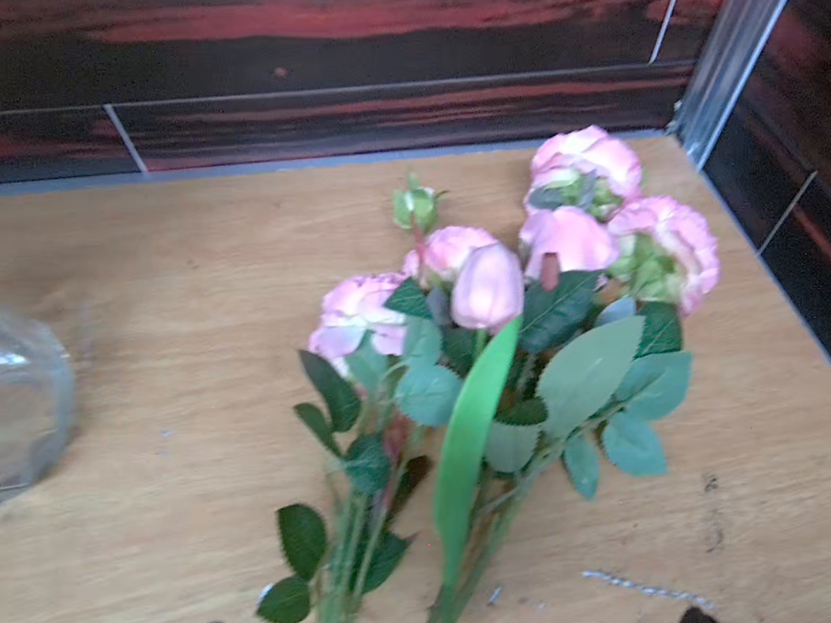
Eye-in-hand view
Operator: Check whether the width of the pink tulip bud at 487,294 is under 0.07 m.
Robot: Yes
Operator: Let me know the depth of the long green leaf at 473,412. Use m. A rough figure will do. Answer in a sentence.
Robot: It's 0.20 m away.
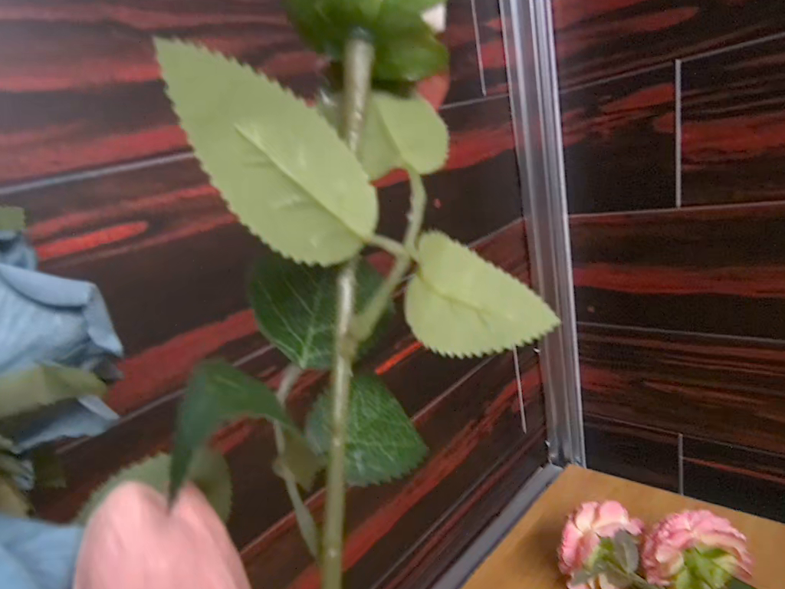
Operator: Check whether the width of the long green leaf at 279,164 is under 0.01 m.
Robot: No
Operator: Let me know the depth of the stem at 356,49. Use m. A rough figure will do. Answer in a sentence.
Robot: It's 0.13 m away.
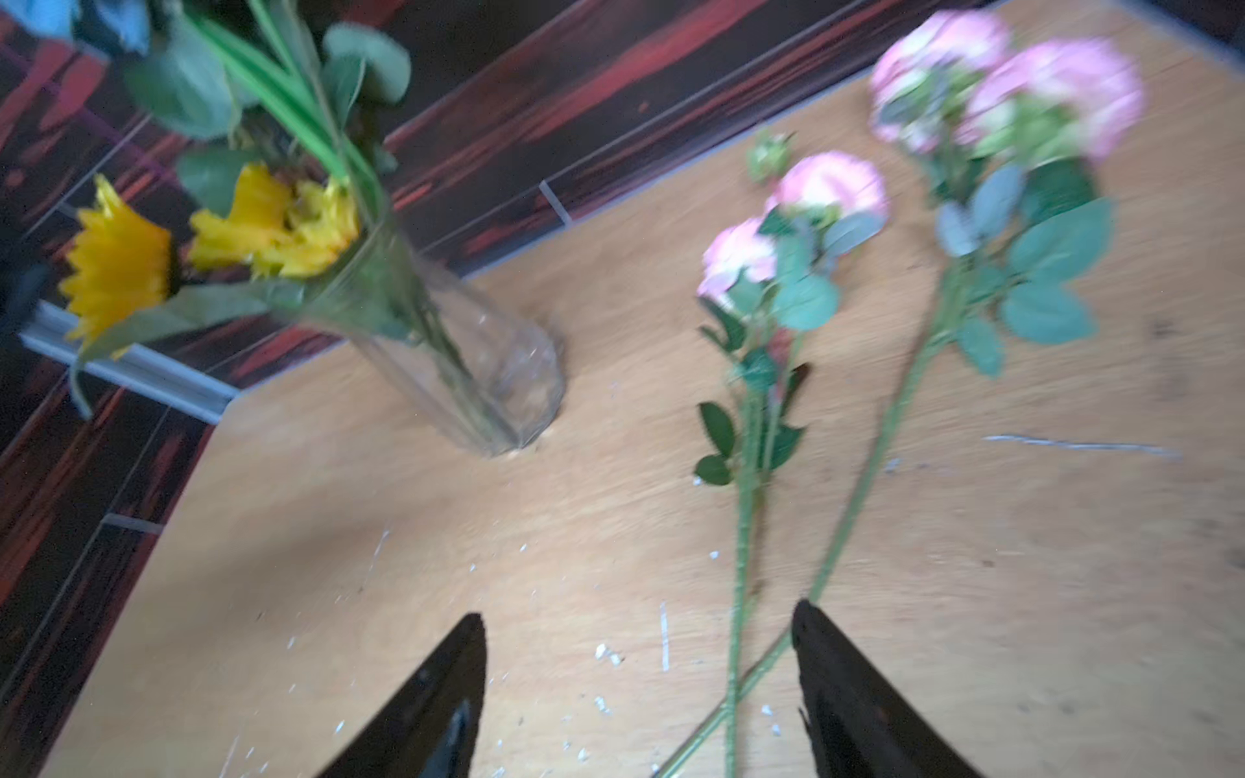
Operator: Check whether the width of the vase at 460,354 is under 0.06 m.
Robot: No
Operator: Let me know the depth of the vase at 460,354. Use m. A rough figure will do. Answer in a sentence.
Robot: It's 0.31 m away.
